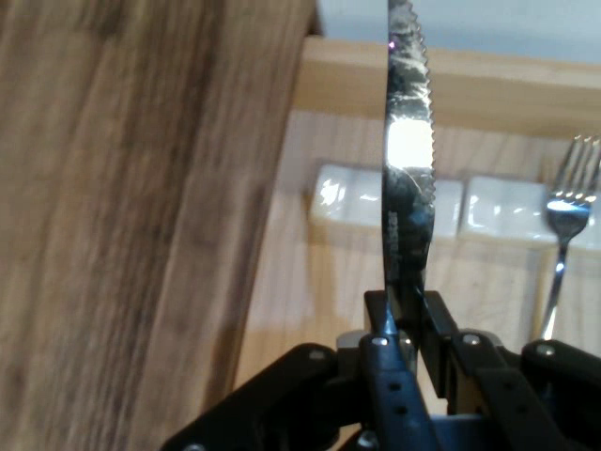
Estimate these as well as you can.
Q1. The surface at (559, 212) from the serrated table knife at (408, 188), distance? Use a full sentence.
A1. The real-world distance between the surface at (559, 212) and the serrated table knife at (408, 188) is approximately 26 centimeters.

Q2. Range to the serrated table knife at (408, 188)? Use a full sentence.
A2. The serrated table knife at (408, 188) lies at roughly 16 centimeters from the camera.

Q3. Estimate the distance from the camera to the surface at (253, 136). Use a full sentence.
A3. The estimated depth of the surface at (253, 136) from the camera is 34 centimeters.

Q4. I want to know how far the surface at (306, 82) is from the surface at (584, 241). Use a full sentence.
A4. From the surface at (306, 82) to the surface at (584, 241) it is 21 centimeters.

